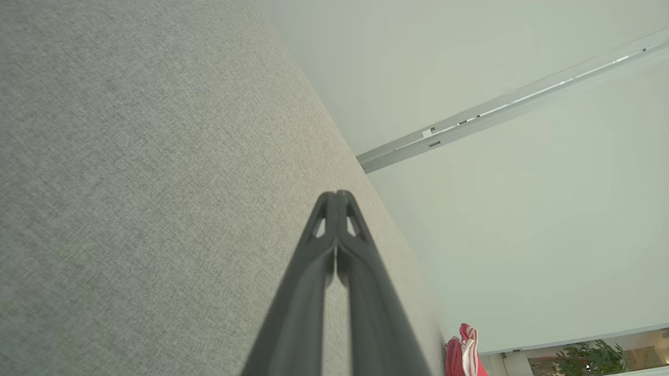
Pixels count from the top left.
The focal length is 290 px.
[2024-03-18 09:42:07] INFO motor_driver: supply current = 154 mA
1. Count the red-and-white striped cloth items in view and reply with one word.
One
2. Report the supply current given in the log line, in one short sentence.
The supply current is 154 mA.
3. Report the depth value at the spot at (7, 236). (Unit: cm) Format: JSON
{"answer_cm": 11.5}
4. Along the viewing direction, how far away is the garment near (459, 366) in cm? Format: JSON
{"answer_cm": 52.7}
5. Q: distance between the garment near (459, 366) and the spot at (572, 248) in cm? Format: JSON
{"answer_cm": 76.4}
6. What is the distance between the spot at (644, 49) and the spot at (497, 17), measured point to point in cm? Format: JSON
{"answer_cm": 36.5}
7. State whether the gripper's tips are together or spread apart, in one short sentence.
The gripper's tips are together.
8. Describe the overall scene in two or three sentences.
A dark gripper reaches up from the bottom of the view in front of a large, plain grey surface with a fine texture. Pale panels with a metallic strip between them slant across the right side. Near the bottom right corner there is a red-and-white cloth item, with some green foliage beyond it.
